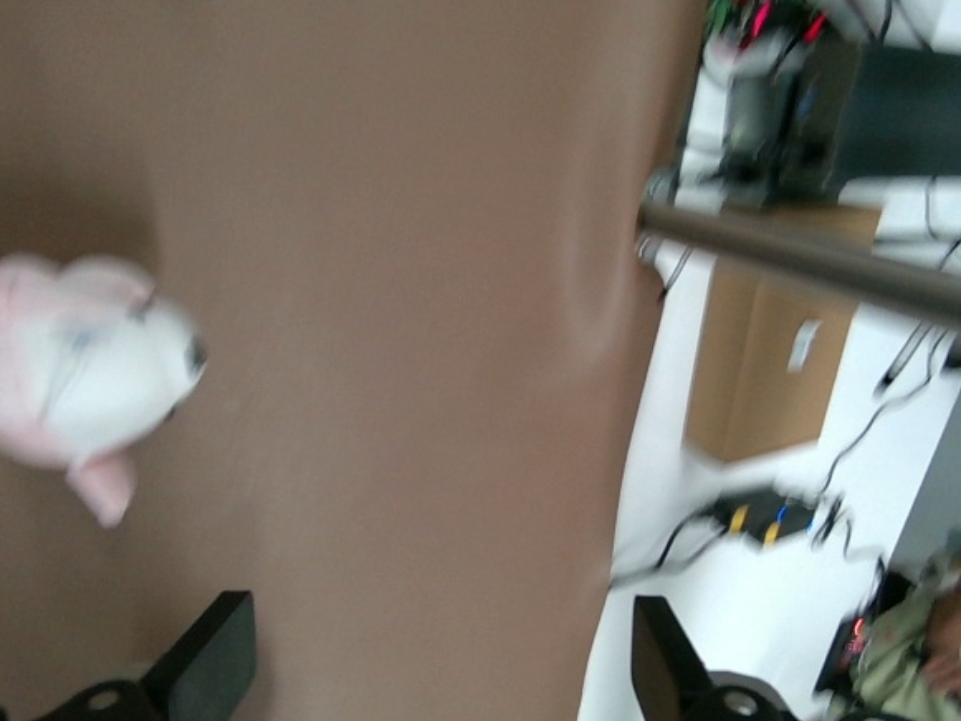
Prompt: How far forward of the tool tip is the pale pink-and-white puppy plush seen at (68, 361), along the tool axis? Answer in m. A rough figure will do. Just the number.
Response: 0.15

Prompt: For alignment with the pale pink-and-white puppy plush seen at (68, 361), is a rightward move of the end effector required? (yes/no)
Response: No.

